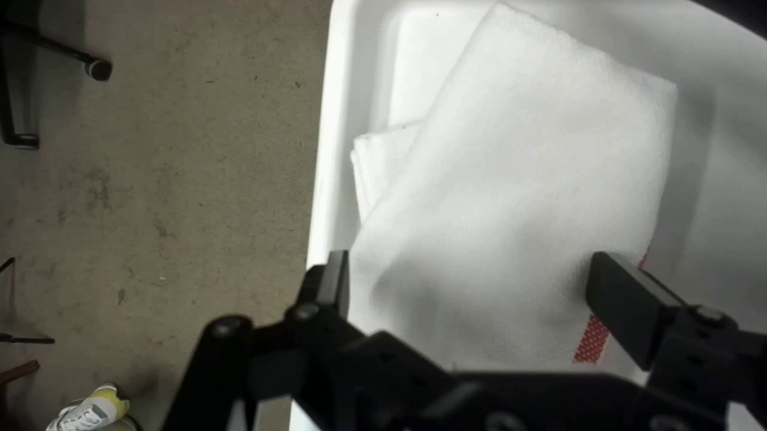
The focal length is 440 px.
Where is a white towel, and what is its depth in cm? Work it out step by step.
Position in the image: (525, 187)
Edge pixels: (407, 153), (606, 250)
Apparent size = √((606 - 407)² + (250 - 153)²) = 221 px
Physical size ≈ 7.8 cm
Depth = focal length × physical size / apparent size = 440 × 7.8 / 221 = 15.5 cm
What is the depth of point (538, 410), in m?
0.09
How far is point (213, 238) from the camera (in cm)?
122.4
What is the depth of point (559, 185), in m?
0.15
